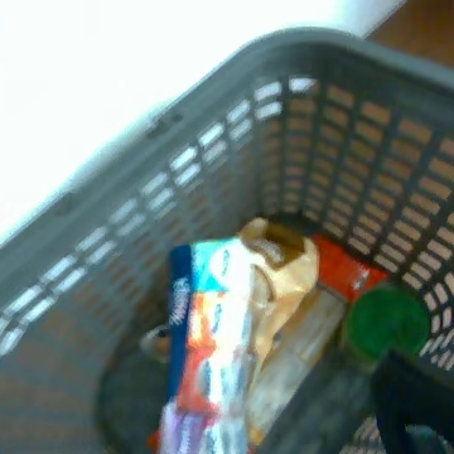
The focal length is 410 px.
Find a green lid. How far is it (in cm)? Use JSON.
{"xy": [387, 319], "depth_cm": 39.7}
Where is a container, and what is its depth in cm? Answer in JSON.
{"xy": [332, 133], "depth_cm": 40.0}
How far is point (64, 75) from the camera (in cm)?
37.5
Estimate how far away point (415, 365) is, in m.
0.082
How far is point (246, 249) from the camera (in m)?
0.429
